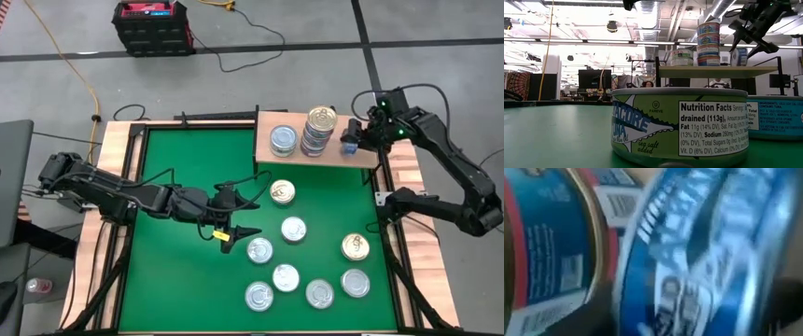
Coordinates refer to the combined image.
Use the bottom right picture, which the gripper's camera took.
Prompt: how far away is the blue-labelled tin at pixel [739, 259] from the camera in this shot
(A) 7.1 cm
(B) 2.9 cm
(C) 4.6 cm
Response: A

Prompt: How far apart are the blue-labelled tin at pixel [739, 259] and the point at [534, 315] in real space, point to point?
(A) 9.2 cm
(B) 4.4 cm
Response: A

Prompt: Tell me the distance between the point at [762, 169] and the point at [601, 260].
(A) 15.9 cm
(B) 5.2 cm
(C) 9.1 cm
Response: C

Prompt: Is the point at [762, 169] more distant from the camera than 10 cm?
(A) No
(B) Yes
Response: A

